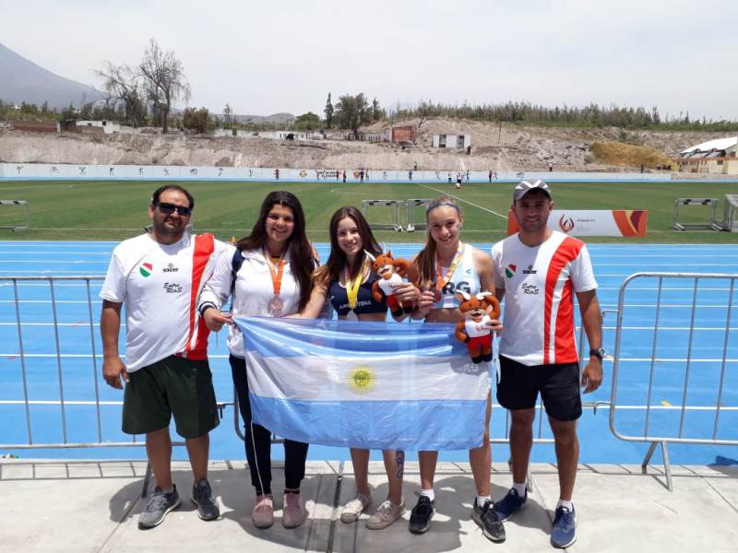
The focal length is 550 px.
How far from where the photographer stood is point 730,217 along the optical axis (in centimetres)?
1947

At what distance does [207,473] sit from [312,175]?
5478 centimetres

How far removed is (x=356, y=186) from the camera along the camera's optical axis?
43.2 m

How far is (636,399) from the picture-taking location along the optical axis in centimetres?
592

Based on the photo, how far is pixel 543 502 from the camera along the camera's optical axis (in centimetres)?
367

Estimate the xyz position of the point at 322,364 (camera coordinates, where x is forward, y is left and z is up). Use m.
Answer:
(3.39, 0.28, -0.54)

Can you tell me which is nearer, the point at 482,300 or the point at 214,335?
the point at 482,300

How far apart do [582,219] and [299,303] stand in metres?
15.7

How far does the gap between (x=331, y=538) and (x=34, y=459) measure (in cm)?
260

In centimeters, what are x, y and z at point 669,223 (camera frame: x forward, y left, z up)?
(2123, -1151, 203)

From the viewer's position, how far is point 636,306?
379 inches

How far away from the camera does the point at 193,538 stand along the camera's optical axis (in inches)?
130

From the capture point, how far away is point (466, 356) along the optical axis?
3299mm

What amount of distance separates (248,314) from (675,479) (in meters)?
3.20

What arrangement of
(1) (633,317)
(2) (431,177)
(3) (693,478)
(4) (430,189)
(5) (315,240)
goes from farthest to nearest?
(2) (431,177), (4) (430,189), (5) (315,240), (1) (633,317), (3) (693,478)

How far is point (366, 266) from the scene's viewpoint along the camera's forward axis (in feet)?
11.0

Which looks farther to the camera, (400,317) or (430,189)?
(430,189)

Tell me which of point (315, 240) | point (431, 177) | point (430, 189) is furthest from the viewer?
point (431, 177)

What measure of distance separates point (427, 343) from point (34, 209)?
26.1 metres

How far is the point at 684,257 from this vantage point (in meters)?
14.8

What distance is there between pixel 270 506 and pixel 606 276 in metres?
10.5

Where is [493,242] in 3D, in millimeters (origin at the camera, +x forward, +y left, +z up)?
(16312, -3654, 992)
